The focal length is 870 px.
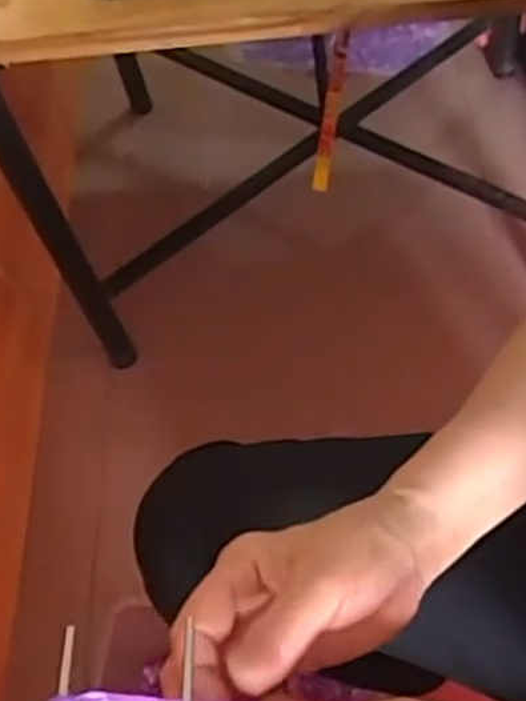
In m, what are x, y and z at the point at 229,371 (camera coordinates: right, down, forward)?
(-0.051, 0.032, 1.411)

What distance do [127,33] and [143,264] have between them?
66.2 cm

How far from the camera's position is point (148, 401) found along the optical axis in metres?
1.337

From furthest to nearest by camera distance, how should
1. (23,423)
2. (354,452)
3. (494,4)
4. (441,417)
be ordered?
1. (441,417)
2. (23,423)
3. (354,452)
4. (494,4)

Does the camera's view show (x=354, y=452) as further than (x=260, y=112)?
No

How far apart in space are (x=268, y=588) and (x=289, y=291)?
1066 millimetres

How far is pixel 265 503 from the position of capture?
667 millimetres

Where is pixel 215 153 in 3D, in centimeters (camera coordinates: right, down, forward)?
(-8.5, -35.6, 156.4)

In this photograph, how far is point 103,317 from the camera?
1.240m

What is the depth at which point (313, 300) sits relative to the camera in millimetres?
1452

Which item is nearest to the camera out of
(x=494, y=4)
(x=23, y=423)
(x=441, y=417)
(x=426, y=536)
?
(x=426, y=536)

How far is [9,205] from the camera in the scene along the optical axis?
3.781 feet

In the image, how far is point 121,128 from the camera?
1614 mm

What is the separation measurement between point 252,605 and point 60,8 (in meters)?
0.436

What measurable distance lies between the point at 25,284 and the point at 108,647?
19.64 inches

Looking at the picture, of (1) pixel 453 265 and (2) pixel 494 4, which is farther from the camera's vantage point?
(1) pixel 453 265

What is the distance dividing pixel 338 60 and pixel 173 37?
1.045ft

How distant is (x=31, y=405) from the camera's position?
4.003ft

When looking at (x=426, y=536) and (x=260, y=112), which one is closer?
(x=426, y=536)

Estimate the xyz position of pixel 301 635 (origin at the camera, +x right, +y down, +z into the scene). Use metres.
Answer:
(0.017, 0.116, 0.362)

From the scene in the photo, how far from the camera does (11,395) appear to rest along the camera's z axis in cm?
119.0

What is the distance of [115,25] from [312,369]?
916 millimetres

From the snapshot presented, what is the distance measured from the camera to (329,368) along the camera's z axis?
1.453 meters
